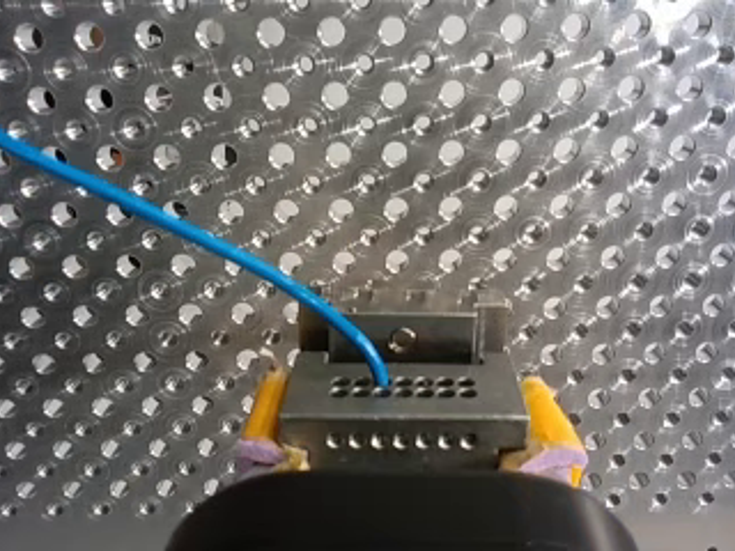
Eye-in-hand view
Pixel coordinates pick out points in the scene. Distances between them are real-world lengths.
The point at (481, 246) and the point at (648, 327) sit about 0.074 m from each other.
The point at (648, 327) lies at roughly 0.263 m from the camera.
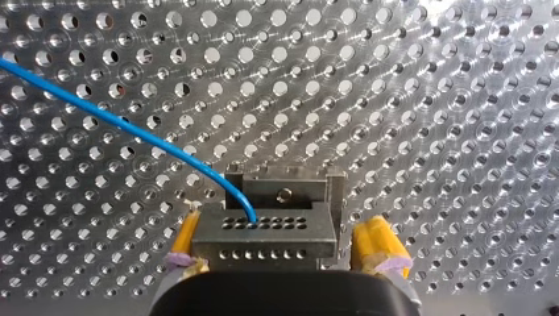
The point at (489, 195) and the point at (49, 57) sit about 0.293 m from each other.
The point at (489, 195) lies at roughly 0.270 m from the camera.
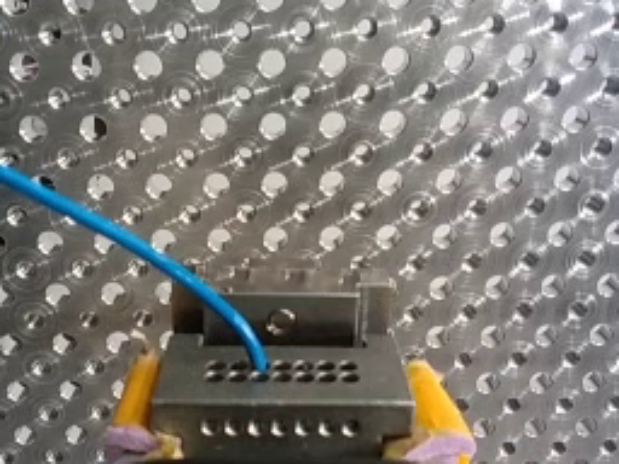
The point at (32, 460) and the point at (298, 160) sit about 0.160 m from each other.
The point at (363, 189) lies at roughly 0.254 m from the camera.
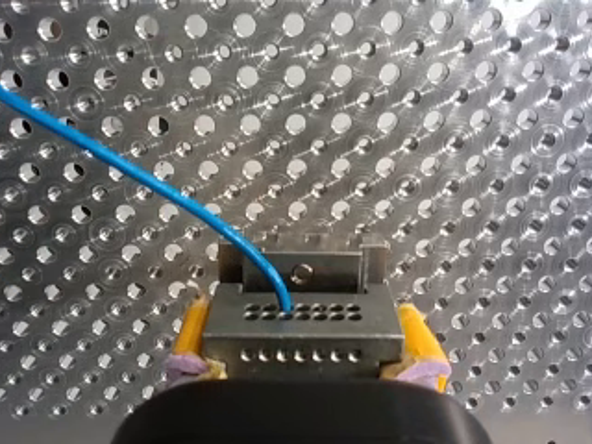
The point at (17, 121) and the point at (518, 132) sit about 0.218 m from each other.
The point at (406, 117) lies at roughly 0.244 m from the camera.
